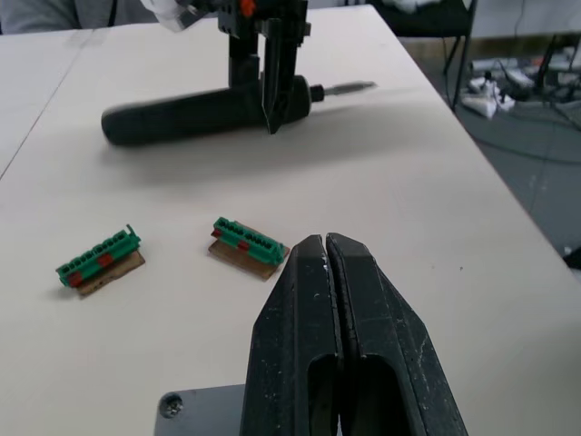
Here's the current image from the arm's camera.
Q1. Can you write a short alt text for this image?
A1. Robot grippers above a white table with two green connector-like pieces and a black handheld tool.

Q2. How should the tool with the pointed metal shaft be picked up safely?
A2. By its thick black body

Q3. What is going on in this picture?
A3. Black gripper jaws are held over a white table with two small green parts and a black tool with a metal shaft, while another gripper reaches in from the far side.

Q4. Estimate the distance from the camera to pixel 414,80. Roughly is fine.
A4. 34 cm

Q5. What distance is pixel 80,44 from the camera at? Roughly is fine.
A5. 48 cm

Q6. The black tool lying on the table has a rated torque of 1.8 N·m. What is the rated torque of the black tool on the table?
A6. The black tool's rated torque is 1.8 N·m.

